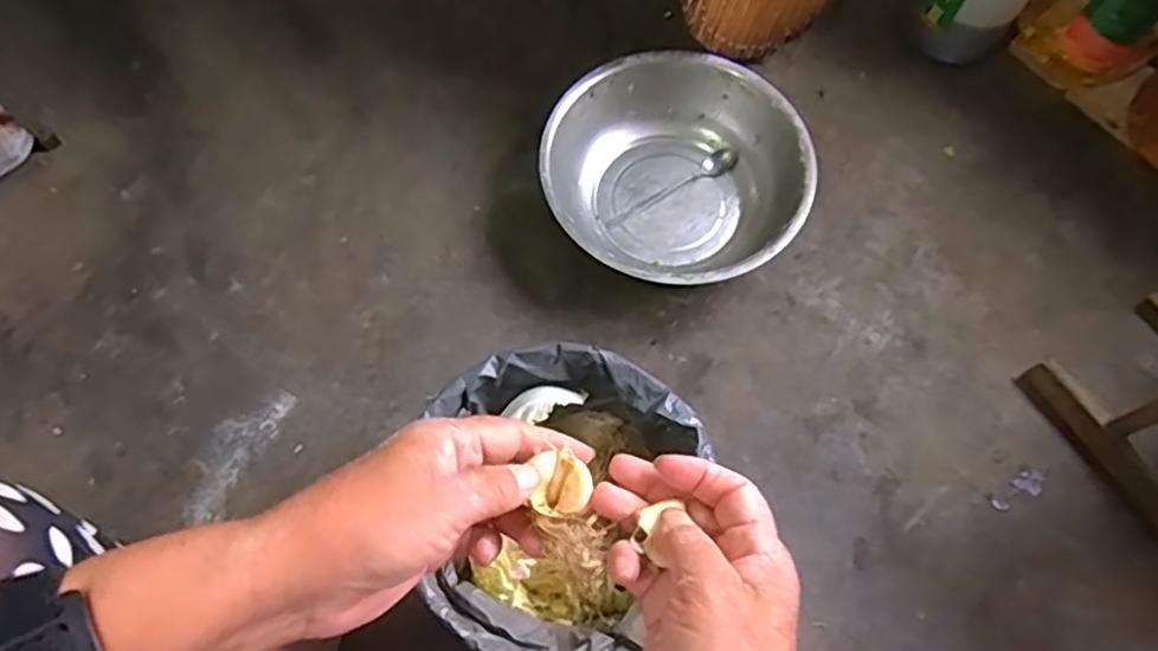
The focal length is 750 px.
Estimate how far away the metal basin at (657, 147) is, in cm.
81.7
